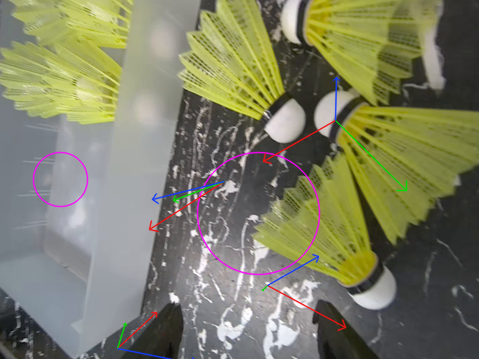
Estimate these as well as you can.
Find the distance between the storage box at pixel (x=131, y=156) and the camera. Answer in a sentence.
The distance between the lens and the storage box at pixel (x=131, y=156) is 0.165 meters.

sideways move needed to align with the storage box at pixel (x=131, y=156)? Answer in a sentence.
In the left-right direction, the storage box at pixel (x=131, y=156) is displaced from the claw by 0.087 meters left.

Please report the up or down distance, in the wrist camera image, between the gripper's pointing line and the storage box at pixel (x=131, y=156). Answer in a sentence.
The tool-frame vertical offset from the gripper line to the storage box at pixel (x=131, y=156) comes out to 0.032 meters up.

